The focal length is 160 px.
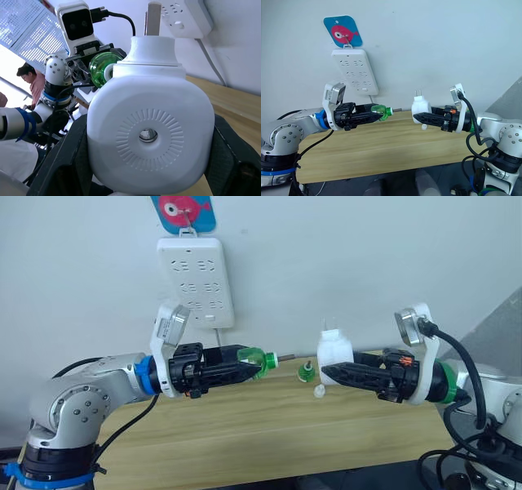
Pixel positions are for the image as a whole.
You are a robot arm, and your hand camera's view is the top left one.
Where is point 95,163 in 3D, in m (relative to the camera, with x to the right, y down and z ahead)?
(-0.016, 0.029, 0.072)

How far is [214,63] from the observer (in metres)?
0.361

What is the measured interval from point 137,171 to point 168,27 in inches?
12.28

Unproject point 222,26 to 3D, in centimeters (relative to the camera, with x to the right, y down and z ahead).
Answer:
(14.8, -11.7, 25.7)

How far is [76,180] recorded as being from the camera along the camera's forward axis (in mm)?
60

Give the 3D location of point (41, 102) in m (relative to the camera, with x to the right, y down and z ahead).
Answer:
(-0.210, 0.010, 0.372)

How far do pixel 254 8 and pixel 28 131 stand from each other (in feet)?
1.471

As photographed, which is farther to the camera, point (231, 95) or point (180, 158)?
point (231, 95)

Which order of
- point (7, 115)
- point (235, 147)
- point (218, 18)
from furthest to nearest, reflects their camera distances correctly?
point (7, 115)
point (218, 18)
point (235, 147)

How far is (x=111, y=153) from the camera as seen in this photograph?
2.80 inches

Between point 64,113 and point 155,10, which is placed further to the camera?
point 64,113

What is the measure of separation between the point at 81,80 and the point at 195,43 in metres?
0.263

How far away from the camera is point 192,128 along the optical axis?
0.070 meters

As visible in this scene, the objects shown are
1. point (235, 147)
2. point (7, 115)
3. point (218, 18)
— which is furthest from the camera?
point (7, 115)

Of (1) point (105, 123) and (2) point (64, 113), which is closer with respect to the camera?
(1) point (105, 123)

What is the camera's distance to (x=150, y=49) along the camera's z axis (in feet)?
0.238

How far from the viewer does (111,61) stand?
18.2 cm

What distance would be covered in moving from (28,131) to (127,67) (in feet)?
1.204

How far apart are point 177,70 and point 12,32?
1.650 metres

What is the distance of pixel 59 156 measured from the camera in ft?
0.195

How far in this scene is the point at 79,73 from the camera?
0.771 feet

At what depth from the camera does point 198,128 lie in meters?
0.070
